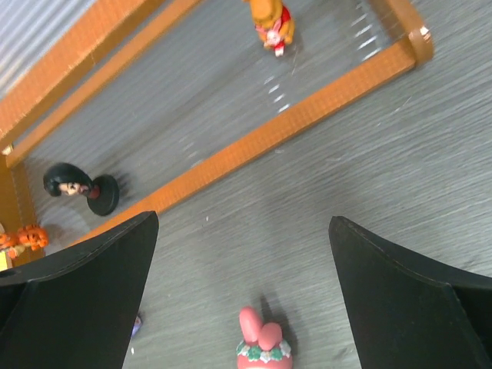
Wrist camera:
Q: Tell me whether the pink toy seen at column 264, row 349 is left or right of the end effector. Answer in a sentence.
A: The side of the gripper that the pink toy seen at column 264, row 349 is on is the right.
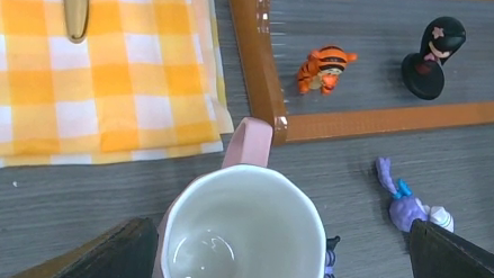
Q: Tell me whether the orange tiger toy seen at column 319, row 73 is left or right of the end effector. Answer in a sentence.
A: The side of the gripper that the orange tiger toy seen at column 319, row 73 is on is the right.
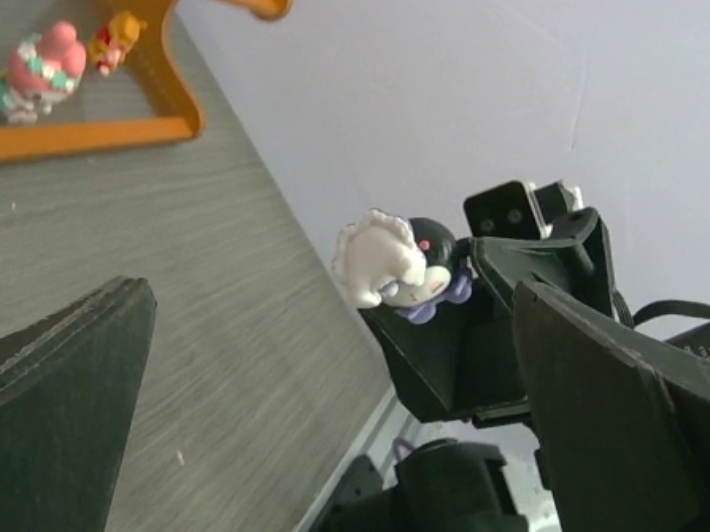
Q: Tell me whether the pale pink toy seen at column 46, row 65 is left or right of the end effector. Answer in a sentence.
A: The side of the gripper that the pale pink toy seen at column 46, row 65 is on is the left.
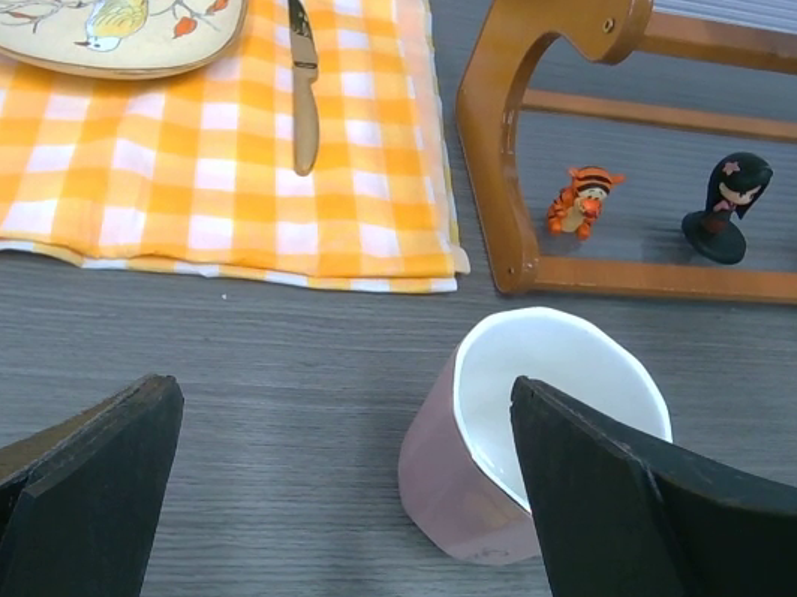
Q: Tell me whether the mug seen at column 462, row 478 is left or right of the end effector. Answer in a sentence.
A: The side of the gripper that the mug seen at column 462, row 478 is on is the right.
